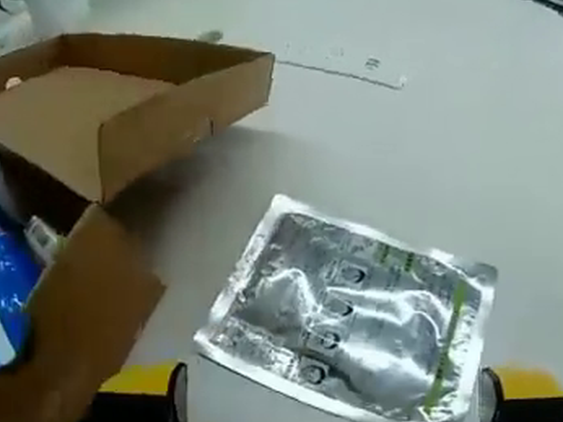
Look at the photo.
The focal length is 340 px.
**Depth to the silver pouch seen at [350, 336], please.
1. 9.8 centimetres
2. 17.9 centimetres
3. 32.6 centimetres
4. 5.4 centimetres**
2

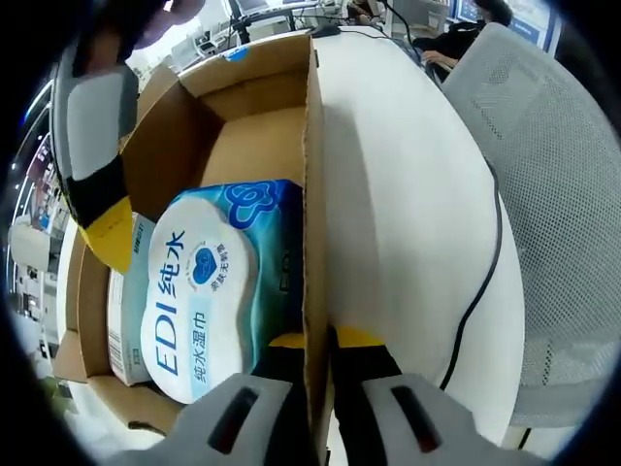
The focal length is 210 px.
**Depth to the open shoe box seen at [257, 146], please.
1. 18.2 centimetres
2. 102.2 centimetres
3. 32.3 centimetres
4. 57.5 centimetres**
1

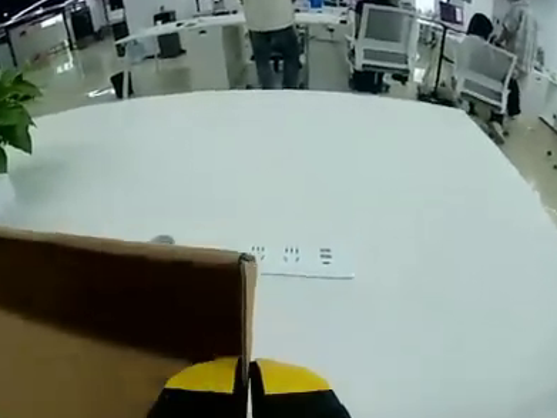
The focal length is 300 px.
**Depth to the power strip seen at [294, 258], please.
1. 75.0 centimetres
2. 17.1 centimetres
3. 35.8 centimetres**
3

